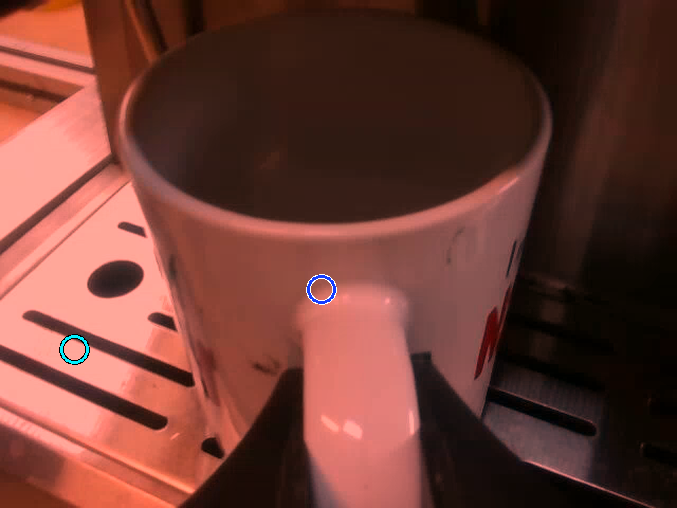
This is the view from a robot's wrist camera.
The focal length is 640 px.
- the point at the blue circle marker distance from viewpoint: 4.2 in.
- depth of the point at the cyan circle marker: 8.2 in.
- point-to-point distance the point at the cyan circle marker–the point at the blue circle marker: 5.2 in.
